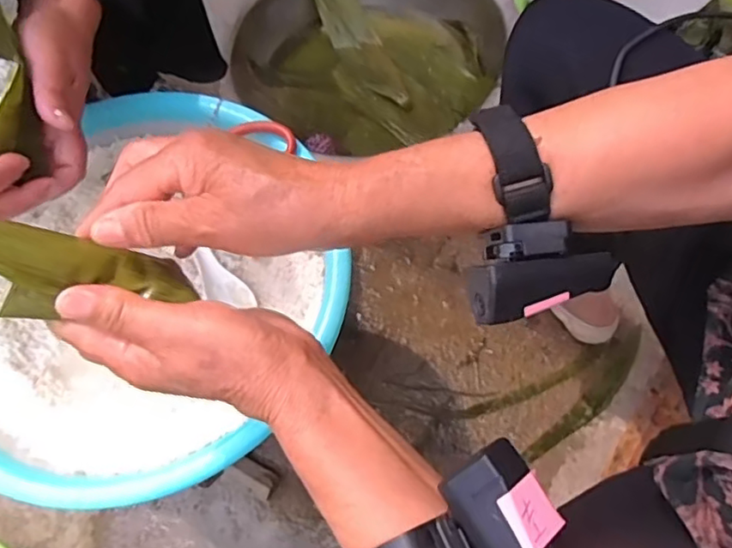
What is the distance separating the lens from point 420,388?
2.659 feet

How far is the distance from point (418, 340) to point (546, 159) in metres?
0.586

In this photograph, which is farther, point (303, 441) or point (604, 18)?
point (604, 18)

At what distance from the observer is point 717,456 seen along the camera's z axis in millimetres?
343

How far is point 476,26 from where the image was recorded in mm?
937

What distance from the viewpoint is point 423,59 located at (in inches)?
37.96

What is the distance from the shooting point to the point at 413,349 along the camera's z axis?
0.841 metres

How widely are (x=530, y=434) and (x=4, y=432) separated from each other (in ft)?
1.883

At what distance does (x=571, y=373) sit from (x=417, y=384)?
21.2 cm

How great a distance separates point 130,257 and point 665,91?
0.278 meters

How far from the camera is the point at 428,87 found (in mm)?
939

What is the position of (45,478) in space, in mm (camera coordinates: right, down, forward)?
(-237, 153, 475)

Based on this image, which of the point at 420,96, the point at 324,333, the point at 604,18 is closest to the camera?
the point at 604,18

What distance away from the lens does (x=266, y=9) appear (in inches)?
37.47

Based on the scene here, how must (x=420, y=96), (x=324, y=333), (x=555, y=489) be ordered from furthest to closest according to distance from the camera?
1. (x=420, y=96)
2. (x=555, y=489)
3. (x=324, y=333)

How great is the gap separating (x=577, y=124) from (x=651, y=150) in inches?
1.45

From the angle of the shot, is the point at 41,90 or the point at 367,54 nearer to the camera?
the point at 41,90

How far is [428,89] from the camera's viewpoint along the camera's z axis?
36.91 inches

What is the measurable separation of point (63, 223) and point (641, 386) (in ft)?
2.299

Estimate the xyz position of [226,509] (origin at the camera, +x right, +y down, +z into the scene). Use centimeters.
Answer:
(-17.4, 30.2, 79.1)

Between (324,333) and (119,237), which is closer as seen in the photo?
(119,237)

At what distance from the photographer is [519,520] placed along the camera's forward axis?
23.2cm

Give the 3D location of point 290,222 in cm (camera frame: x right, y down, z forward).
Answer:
(-3.3, -2.4, 28.0)
